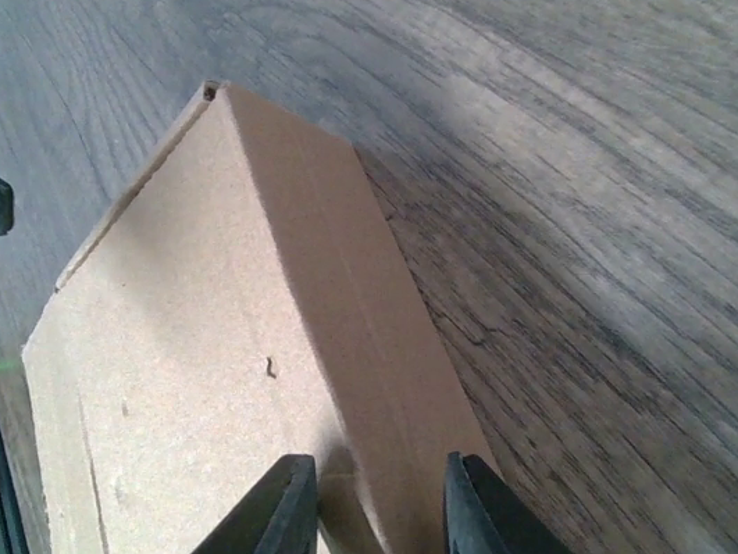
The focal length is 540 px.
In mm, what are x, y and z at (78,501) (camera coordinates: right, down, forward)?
(-85, 66, 157)

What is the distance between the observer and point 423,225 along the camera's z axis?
14.7cm

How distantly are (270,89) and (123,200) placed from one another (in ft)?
0.24

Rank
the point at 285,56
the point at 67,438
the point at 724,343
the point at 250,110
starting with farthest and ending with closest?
1. the point at 285,56
2. the point at 67,438
3. the point at 250,110
4. the point at 724,343

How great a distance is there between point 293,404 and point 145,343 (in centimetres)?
5.6

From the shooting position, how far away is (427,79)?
5.97 inches

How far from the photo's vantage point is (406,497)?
9.5cm

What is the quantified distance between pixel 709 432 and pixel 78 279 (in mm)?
169

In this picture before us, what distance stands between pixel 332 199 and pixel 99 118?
20.8 centimetres

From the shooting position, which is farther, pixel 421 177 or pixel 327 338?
pixel 421 177

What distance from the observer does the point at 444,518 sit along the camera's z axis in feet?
0.32

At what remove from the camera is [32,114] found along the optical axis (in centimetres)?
35.0

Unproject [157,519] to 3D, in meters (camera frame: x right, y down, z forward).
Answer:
(-0.050, 0.058, 0.127)

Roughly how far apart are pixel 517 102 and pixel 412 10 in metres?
0.05

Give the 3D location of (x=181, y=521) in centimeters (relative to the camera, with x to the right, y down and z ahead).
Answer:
(-4.2, 5.5, 12.1)

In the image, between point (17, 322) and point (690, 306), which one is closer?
point (690, 306)

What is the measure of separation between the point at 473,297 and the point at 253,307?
55 mm

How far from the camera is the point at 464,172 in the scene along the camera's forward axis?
0.462 feet

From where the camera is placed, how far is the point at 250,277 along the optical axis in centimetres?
11.3

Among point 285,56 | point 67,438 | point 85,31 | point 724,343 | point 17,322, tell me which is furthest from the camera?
point 17,322

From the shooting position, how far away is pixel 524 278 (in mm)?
128

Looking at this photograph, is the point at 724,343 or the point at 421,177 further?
the point at 421,177

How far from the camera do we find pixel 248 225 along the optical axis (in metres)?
0.12
